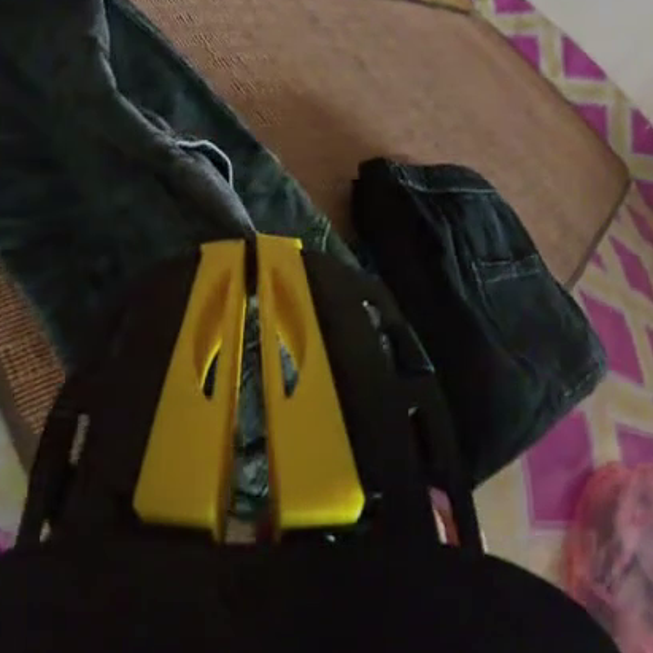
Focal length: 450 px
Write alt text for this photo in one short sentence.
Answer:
A black and yellow gripper hovers over dark clothes, one of them folded, on a brown surface.
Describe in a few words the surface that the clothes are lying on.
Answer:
A brown, woven-looking surface
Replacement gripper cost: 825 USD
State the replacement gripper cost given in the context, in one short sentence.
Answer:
The replacement gripper costs 825 USD.
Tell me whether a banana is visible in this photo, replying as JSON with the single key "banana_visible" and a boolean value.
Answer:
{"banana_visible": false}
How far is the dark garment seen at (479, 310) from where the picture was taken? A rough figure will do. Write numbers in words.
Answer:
Forty-six centimetres
